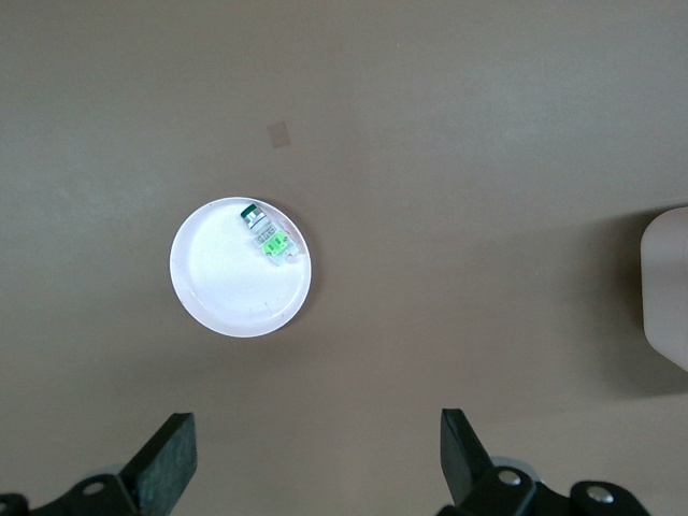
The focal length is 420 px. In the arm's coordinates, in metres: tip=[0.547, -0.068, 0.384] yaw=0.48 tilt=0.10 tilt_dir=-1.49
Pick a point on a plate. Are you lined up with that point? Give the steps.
Plate: pixel (240, 295)
Where the gripper would land: (351, 257)
Gap right in the picture ≈ -0.150 m
Gap up in the picture ≈ -0.050 m
Picture right, in the arm's axes = (cos(yaw), sin(yaw)) = (cos(0.48), sin(0.48)) = (0.887, 0.462)
Picture up, in the arm's axes = (-sin(yaw), cos(yaw)) = (-0.462, 0.887)
Move = gap right × picture right + gap up × picture up = -0.150 × (0.887, 0.462) + (-0.050) × (-0.462, 0.887) = (-0.110, -0.114) m
Target = tip + move = (0.547, -0.068) + (-0.110, -0.114) = (0.437, -0.182) m
Length of the move = √((-0.110)² + (-0.114)²) = 0.158 m
Lined up (within 0.02 m)? 0.158 ≥ 0.02, so no
